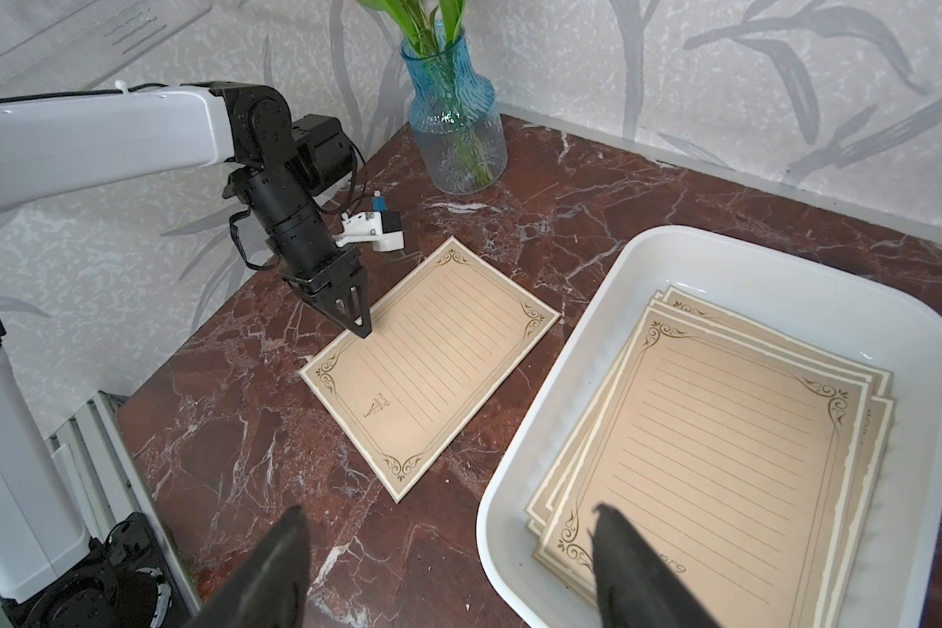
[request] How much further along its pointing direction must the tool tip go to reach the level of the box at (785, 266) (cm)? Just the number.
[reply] 29.6
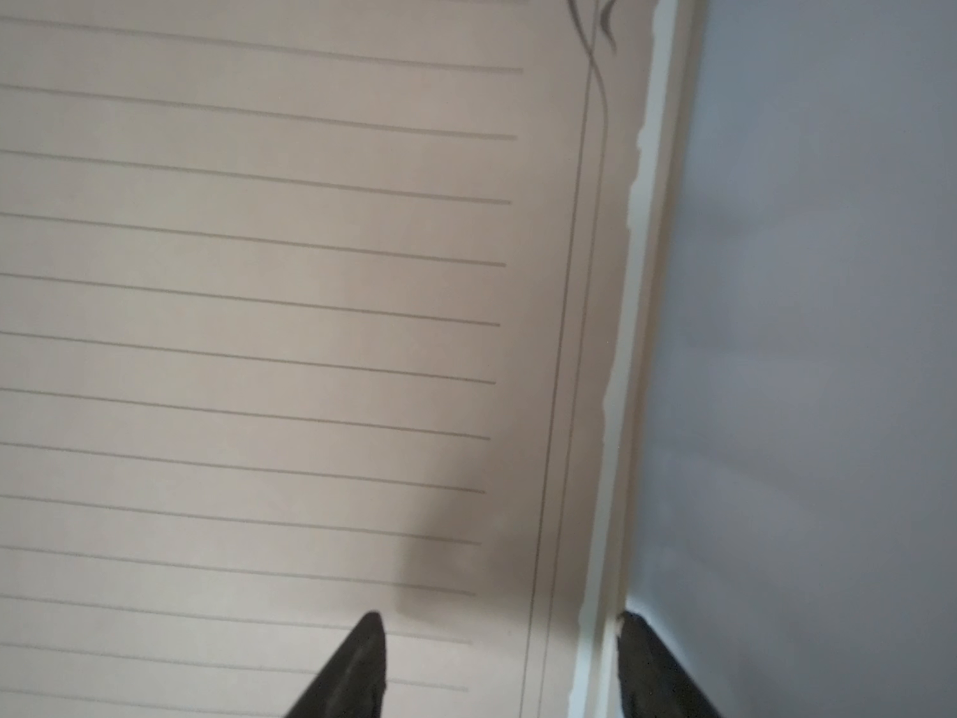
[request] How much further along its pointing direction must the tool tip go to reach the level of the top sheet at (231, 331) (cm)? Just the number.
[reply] 2.5
